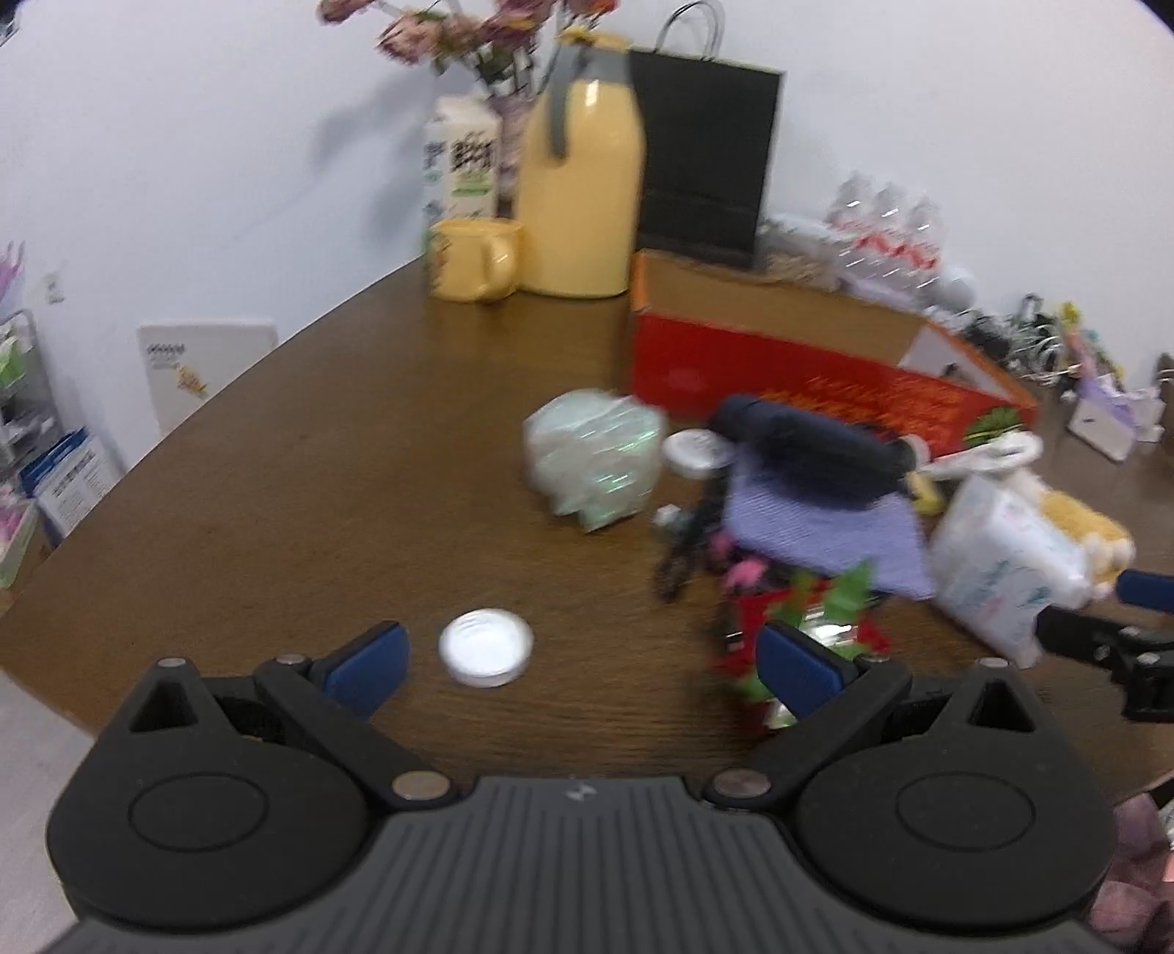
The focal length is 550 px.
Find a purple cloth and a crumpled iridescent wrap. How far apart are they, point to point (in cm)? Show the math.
Purple cloth: at (821, 535), depth ≈ 22.0 cm
Crumpled iridescent wrap: at (594, 456), depth ≈ 23.1 cm
Gap across the image ≈ 10.3 cm
Depth gap = 23.1 − 22.0 = 1.1 cm
Straight-line distance = √(gap across the image² + depth gap²) = √(10.3² + 1.1²) = 10.4 cm
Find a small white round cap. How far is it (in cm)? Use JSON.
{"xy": [485, 649], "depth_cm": 18.8}
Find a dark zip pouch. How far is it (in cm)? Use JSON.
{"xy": [811, 448], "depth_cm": 21.2}
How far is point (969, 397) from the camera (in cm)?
32.6
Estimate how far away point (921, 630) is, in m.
0.22
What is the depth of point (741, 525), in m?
0.22
